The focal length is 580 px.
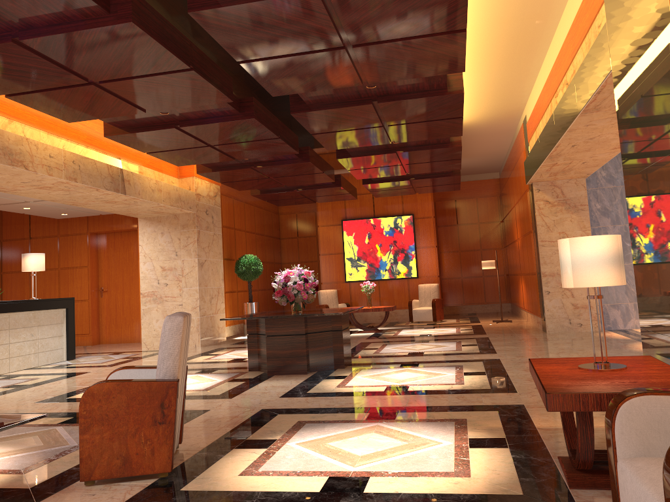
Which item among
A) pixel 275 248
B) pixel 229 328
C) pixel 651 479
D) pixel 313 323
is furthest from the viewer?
pixel 275 248

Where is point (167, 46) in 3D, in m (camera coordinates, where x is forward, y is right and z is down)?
(5.22, -1.51, -1.64)

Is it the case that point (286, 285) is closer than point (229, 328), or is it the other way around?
point (286, 285)

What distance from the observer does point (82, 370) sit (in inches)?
353

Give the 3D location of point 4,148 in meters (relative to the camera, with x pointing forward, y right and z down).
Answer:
(6.90, -3.94, -0.95)

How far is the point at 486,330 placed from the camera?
11.6 metres

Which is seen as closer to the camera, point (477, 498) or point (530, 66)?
point (477, 498)

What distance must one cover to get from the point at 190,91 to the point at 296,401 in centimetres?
346

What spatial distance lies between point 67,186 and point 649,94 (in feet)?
24.6

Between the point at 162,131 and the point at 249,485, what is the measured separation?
562 centimetres

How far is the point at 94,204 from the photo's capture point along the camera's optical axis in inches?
400

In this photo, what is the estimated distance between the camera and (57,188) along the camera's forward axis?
849cm

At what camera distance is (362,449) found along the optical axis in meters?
3.82

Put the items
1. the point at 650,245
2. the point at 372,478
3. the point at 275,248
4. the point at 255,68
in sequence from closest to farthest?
the point at 372,478 → the point at 650,245 → the point at 255,68 → the point at 275,248

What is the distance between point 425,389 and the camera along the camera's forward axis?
5739 mm

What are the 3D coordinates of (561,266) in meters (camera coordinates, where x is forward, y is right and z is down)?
(3.34, 1.30, 0.22)

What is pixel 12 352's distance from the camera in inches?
368

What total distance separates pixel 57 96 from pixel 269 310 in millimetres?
11588

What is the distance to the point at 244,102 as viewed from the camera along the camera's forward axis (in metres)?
7.52

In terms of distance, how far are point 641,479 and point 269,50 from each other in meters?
4.52

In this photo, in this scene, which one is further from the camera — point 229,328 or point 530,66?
point 229,328

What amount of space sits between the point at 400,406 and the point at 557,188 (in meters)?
6.85

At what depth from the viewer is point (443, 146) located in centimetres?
983
